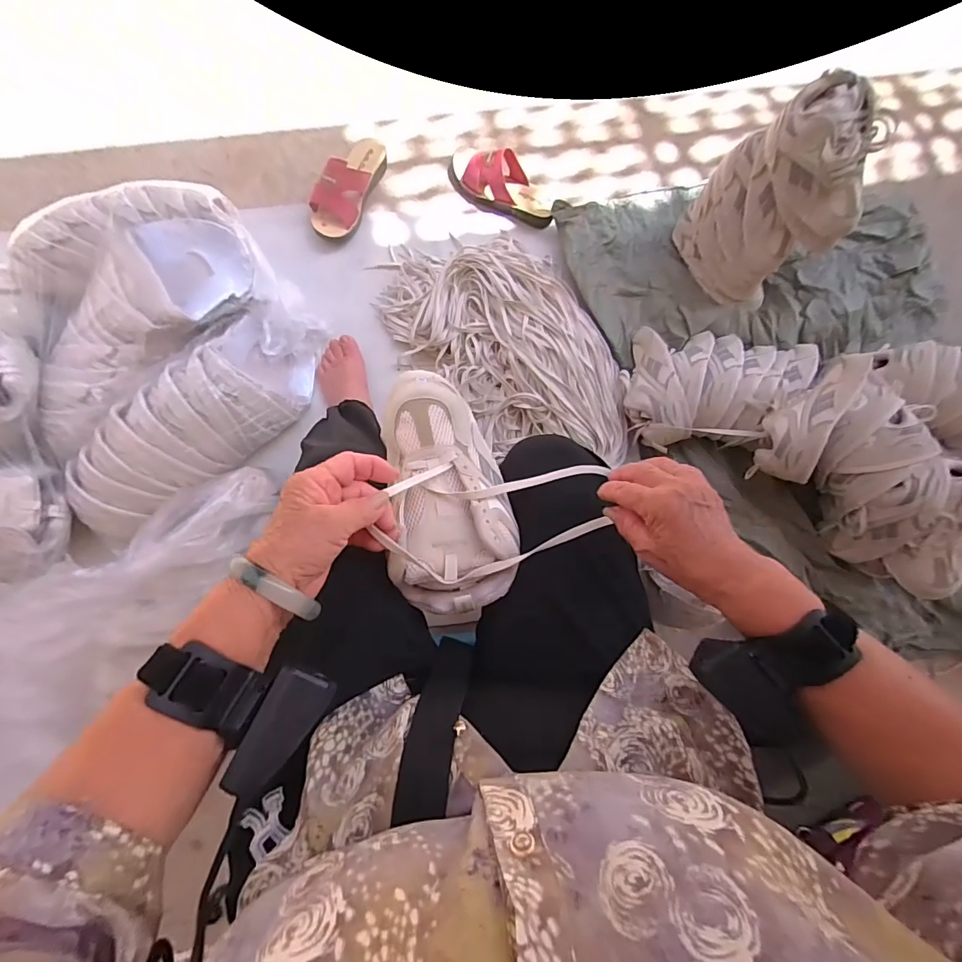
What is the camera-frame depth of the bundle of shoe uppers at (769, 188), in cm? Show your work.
Edges: (693, 278), (886, 114)
True size parallel to the image plane ≈ 44.7 cm
Size in the image = √((886 - 693)² + (278 - 114)²) = 253 px
Focal length ≈ 470 px
Distance from the camera = focal length × true size / size in the image = 470 × 44.7 / 253 = 83.0 cm
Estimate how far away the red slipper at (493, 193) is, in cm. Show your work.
Edges: (447, 168), (552, 203)
True size parallel to the image plane ≈ 21.8 cm
Size in the image = √((552 - 447)² + (203 - 168)²) = 111 px
Distance from the camera = focal length × true size / size in the image = 470 × 21.8 / 111 = 92.3 cm
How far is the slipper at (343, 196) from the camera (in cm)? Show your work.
Edges: (369, 138), (321, 236)
True size parallel to the image plane ≈ 20.6 cm
Size in the image = √((369 - 321)² + (236 - 138)²) = 109 px
Distance from the camera = focal length × true size / size in the image = 470 × 20.6 / 109 = 88.8 cm
